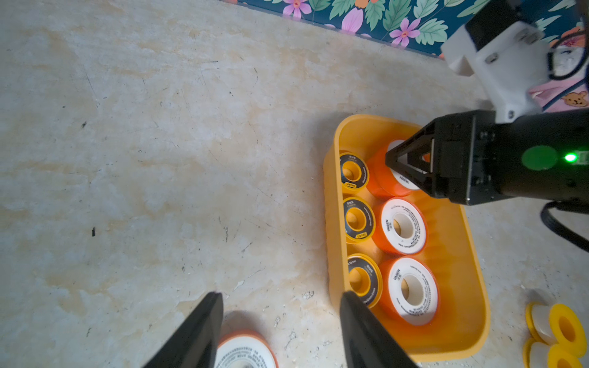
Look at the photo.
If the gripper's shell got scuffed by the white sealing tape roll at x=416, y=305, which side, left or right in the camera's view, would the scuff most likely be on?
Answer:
right
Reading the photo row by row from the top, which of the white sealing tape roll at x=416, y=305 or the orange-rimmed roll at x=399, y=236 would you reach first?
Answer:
the orange-rimmed roll
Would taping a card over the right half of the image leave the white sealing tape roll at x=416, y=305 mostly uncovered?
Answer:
no
